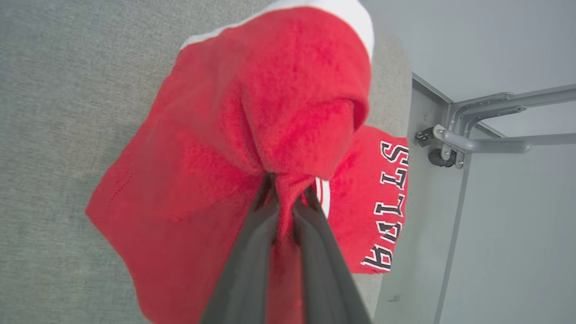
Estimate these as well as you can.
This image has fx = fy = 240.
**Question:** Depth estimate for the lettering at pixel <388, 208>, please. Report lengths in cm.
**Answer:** 24.7 cm.

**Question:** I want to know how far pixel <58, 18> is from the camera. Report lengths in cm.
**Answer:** 15.7 cm.

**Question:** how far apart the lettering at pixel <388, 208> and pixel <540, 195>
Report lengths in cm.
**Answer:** 73.3 cm.

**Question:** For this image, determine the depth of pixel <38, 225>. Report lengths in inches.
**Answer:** 5.9 in.

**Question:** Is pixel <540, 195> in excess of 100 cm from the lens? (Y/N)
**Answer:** N.

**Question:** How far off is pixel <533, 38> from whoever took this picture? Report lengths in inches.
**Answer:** 20.0 in.

